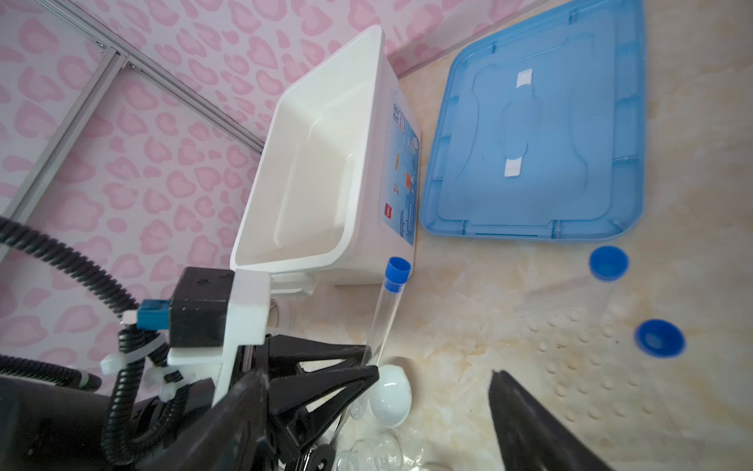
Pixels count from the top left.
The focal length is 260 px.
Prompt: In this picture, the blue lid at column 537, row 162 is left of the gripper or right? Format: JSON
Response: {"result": "right"}

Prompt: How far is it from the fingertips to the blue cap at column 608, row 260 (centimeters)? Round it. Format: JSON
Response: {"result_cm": 14}

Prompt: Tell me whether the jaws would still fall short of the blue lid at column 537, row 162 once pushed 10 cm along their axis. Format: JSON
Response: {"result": true}

